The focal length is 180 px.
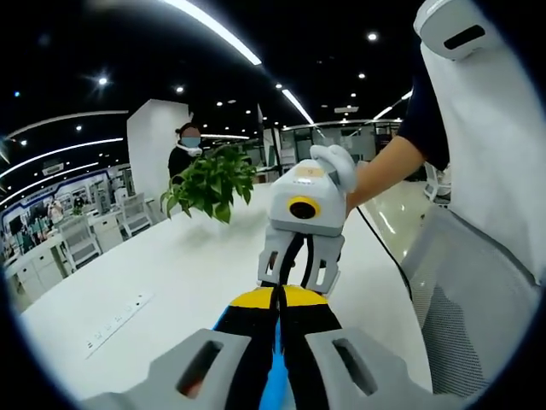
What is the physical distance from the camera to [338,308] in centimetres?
27.5

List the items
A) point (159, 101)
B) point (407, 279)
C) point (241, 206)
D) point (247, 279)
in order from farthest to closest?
point (159, 101)
point (241, 206)
point (247, 279)
point (407, 279)

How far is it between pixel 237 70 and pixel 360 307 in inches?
148.05

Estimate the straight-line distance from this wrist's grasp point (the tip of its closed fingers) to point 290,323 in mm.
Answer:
50

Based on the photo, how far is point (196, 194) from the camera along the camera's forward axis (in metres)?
0.594

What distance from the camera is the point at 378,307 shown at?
249 mm

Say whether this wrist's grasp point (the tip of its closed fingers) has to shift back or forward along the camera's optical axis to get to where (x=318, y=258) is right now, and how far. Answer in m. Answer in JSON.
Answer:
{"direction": "forward", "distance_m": 0.054}

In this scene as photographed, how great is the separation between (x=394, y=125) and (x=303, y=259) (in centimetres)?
651.5

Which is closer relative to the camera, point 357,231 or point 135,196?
point 357,231

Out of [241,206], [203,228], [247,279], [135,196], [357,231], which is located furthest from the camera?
[135,196]

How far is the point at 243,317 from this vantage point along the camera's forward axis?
73mm

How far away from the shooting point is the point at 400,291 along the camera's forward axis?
263 millimetres

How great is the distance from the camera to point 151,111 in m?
2.322

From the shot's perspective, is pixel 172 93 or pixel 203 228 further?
pixel 172 93

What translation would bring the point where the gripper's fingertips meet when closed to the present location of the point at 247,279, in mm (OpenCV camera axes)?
(-73, 118, 288)

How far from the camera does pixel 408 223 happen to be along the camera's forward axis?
89.89 inches

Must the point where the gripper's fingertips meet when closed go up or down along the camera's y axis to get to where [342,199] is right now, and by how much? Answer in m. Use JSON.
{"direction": "up", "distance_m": 0.065}

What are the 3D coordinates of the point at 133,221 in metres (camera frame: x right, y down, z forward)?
(-2.116, 0.230, 2.041)

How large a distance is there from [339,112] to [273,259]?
6.091m

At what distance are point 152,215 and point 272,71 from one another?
3.558 m

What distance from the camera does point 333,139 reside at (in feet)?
17.255

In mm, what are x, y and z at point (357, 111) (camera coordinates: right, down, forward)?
(2663, -3100, 4900)

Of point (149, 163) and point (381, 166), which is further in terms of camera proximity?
point (149, 163)

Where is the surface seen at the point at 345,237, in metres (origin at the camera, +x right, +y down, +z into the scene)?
(0.218, 0.097, 0.533)

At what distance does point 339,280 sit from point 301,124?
5.936 meters

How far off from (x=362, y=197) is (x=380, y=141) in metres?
6.155

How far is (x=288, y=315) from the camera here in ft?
0.244
